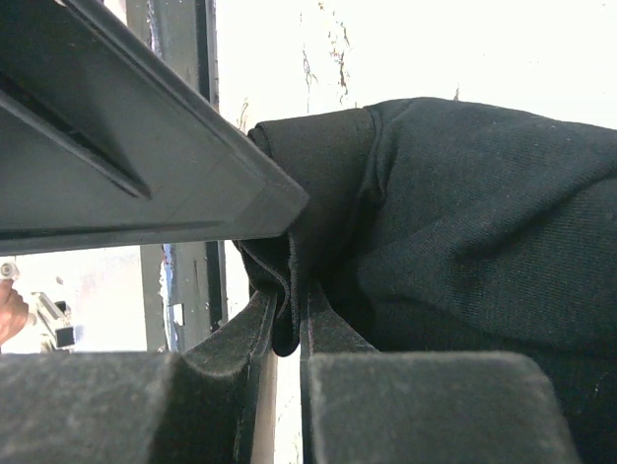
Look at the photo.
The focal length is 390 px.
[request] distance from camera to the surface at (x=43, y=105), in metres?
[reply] Depth: 0.074m.
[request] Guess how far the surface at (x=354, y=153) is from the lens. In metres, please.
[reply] Estimated at 0.124m.
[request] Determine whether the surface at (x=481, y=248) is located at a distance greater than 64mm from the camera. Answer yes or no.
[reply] Yes.
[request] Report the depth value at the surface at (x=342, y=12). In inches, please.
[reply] 5.8in or so.
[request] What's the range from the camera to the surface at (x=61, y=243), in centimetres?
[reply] I'd estimate 8.2cm.
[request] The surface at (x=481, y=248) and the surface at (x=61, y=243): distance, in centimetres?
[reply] Roughly 9.7cm.
